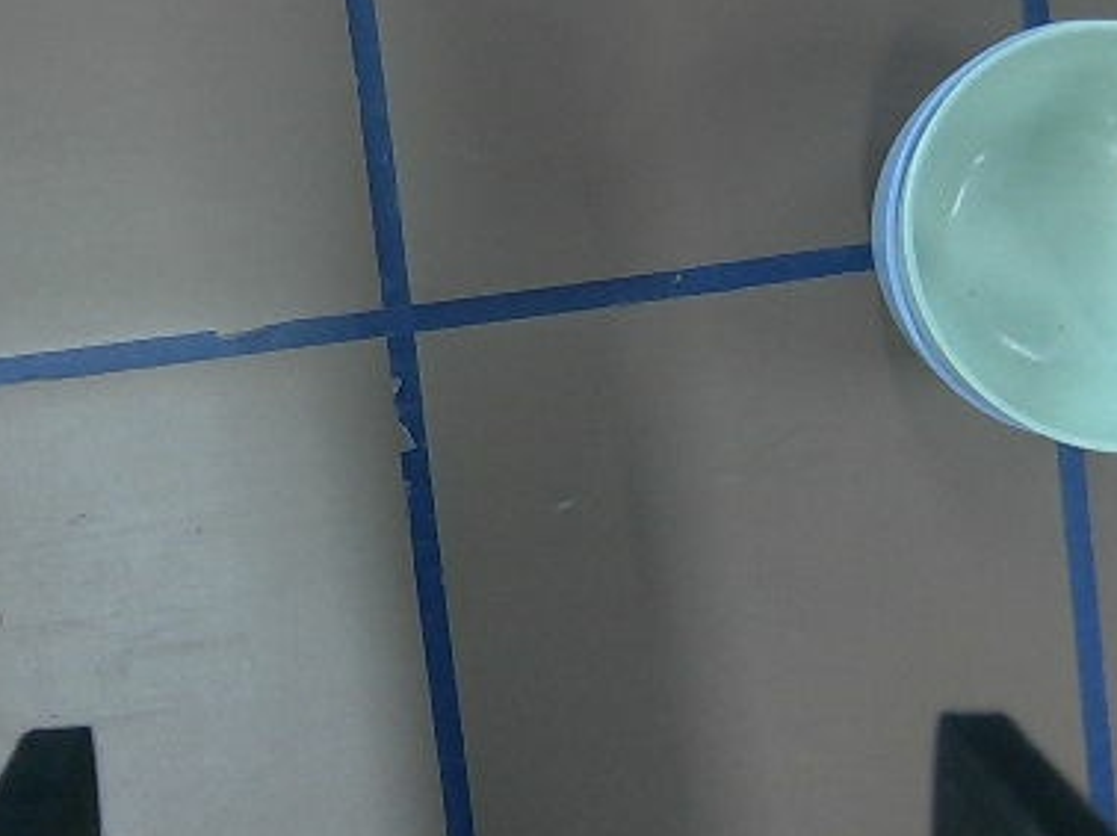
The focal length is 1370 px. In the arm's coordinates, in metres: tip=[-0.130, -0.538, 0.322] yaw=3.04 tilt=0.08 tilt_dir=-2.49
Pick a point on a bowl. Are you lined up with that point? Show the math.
Bowl: pixel (1097, 255)
Going straight down, the gripper lands at: (384, 374)
Gap right in the picture ≈ 0.252 m
Gap up in the picture ≈ 0.039 m
Picture right, in the arm's axes = (cos(yaw), sin(yaw)) = (cos(3.04), sin(3.04)) = (-0.995, 0.101)
Picture up, in the arm's axes = (-sin(yaw), cos(yaw)) = (-0.101, -0.995)
Move = gap right × picture right + gap up × picture up = 0.252 × (-0.995, 0.101) + 0.039 × (-0.101, -0.995) = (-0.255, -0.013) m
New position = tip + move = (-0.130, -0.538) + (-0.255, -0.013) = (-0.385, -0.551) m
Length of the move = √((-0.255)² + (-0.013)²) = 0.255 m
Lined up (within 0.02 m)? 0.255 ≥ 0.02, so no
